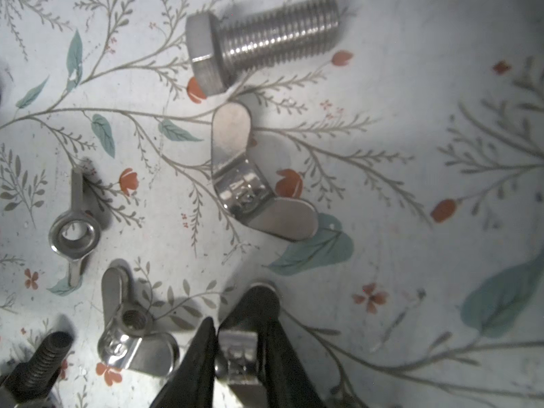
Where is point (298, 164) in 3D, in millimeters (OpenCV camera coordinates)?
(10, -15, 92)

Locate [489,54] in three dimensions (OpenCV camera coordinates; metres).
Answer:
(0.068, -0.045, 0.082)

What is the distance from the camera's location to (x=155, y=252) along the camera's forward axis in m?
0.104

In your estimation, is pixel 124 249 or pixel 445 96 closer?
pixel 445 96

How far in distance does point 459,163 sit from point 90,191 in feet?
0.516

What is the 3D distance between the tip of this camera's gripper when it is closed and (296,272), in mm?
32

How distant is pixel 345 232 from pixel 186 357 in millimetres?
68

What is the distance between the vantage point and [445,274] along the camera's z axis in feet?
0.288

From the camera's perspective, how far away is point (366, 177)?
8.9cm

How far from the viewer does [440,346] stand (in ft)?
0.293

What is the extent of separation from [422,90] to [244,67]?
0.062m

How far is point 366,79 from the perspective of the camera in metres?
0.087

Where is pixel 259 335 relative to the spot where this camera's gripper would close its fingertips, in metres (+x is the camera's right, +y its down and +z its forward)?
(0.009, -0.003, -0.008)

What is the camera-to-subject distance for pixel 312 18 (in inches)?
2.95

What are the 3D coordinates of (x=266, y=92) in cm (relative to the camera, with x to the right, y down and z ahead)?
(-0.3, -4.2, 9.2)

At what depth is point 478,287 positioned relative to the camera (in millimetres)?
87

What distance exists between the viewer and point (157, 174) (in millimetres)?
101

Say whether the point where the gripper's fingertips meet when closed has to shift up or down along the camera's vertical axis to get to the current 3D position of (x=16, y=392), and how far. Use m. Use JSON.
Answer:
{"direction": "down", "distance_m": 0.040}

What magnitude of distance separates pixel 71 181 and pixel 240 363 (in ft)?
0.344

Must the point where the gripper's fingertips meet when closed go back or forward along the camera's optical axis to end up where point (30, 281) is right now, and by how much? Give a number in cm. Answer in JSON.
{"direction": "forward", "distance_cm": 2.3}

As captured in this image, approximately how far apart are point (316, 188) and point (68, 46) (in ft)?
0.468

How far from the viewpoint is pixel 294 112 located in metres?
0.091

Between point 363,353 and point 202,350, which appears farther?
point 363,353

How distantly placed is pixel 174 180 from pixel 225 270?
45mm
